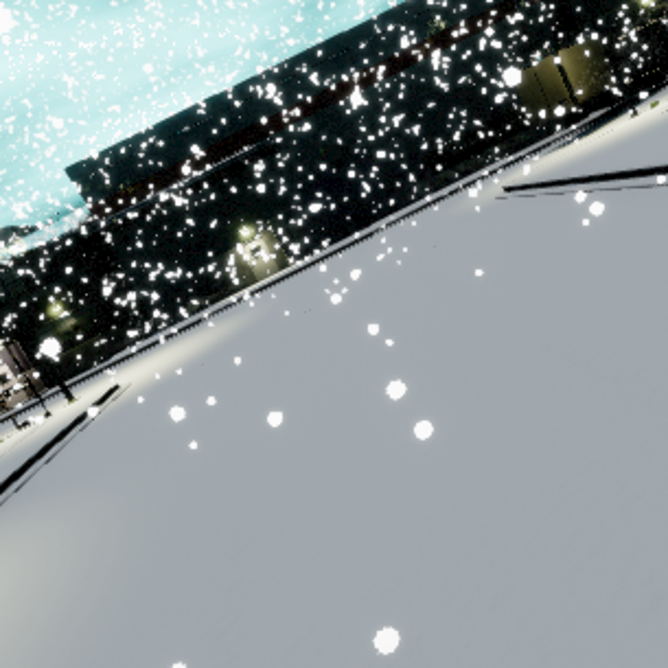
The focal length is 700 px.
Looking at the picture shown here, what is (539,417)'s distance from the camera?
598 cm

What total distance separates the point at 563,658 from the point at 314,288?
23182 millimetres

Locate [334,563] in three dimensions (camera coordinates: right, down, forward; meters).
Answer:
(0.03, 1.75, 5.46)

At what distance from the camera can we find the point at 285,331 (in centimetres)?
1896

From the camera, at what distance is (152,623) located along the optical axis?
20.3ft

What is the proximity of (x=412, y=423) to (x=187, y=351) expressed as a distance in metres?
20.5

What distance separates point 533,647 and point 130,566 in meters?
5.37

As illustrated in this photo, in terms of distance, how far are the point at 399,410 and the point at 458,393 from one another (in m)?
0.79

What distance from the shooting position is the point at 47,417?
26073 mm

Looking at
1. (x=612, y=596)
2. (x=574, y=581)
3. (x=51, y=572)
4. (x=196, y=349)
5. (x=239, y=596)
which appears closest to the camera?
(x=612, y=596)

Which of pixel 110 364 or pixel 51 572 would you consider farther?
pixel 110 364

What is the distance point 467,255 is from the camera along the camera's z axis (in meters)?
16.1

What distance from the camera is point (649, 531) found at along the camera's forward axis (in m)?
3.87

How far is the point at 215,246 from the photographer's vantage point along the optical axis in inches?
1716

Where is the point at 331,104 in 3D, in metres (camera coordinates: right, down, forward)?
(0.03, -14.01, 42.27)

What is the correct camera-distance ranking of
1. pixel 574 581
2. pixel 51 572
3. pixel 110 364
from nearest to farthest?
1. pixel 574 581
2. pixel 51 572
3. pixel 110 364

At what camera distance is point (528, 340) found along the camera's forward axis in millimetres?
8102

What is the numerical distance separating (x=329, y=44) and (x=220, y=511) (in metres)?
38.6

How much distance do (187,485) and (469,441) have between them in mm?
4750

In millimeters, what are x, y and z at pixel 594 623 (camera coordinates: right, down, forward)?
(1318, 1445, 3454)

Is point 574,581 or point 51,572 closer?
point 574,581

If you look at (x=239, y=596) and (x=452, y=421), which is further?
(x=452, y=421)

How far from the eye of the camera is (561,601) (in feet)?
12.2
